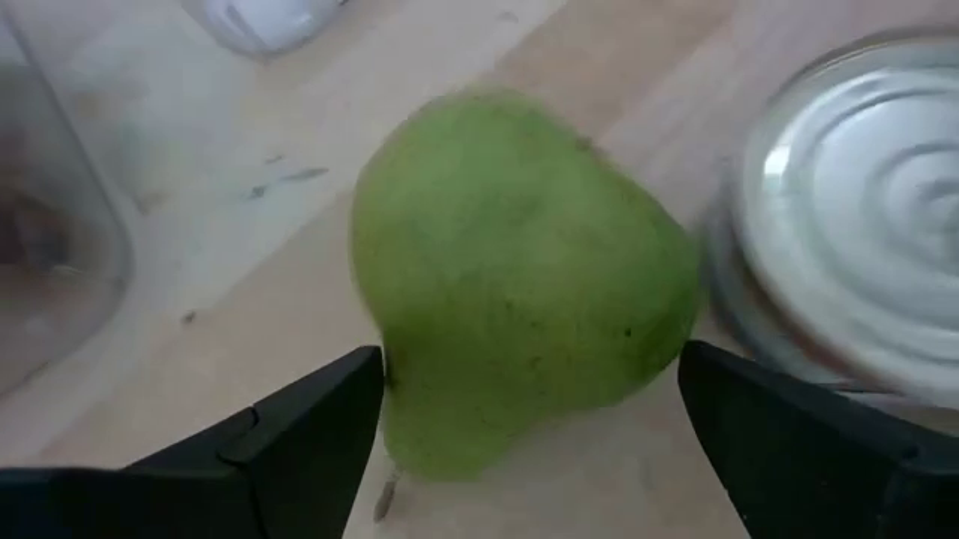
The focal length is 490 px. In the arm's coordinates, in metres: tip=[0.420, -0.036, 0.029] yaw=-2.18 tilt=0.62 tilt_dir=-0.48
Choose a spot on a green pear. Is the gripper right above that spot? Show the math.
Green pear: pixel (517, 277)
Spot straight below the gripper: (528, 359)
Error right in the image ≈ -0.002 m
Error up in the image ≈ 0.017 m
Image right, in the arm's axes = (cos(yaw), sin(yaw)) = (cos(-2.18), sin(-2.18)) = (-0.572, -0.820)
Image up, in the arm's axes = (-sin(yaw), cos(yaw)) = (0.820, -0.572)
Move = error right × image right + error up × image up = -0.002 × (-0.572, -0.820) + 0.017 × (0.820, -0.572) = (0.015, -0.008) m
Goal = tip + move = (0.420, -0.036) + (0.015, -0.008) = (0.435, -0.044) m
Distance to move = √(0.015² + (-0.008)²) = 0.017 m
Lined up (within 0.02 m)? 0.017 < 0.02, so yes
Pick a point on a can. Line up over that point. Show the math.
Can: pixel (854, 196)
Spot straight below the gripper: (528, 359)
Error right in the image ≈ 0.074 m
Error up in the image ≈ 0.034 m
Image right, in the arm's axes = (cos(yaw), sin(yaw)) = (cos(-2.18), sin(-2.18)) = (-0.572, -0.820)
Image up, in the arm's axes = (-sin(yaw), cos(yaw)) = (0.820, -0.572)
Move = error right × image right + error up × image up = 0.074 × (-0.572, -0.820) + 0.034 × (0.820, -0.572) = (-0.014, -0.080) m
Goal = tip + move = (0.420, -0.036) + (-0.014, -0.080) = (0.406, -0.116) m
Distance to move = √((-0.014)² + (-0.080)²) = 0.081 m
Already lined up (within 0.02 m)? 0.081 ≥ 0.02, so no
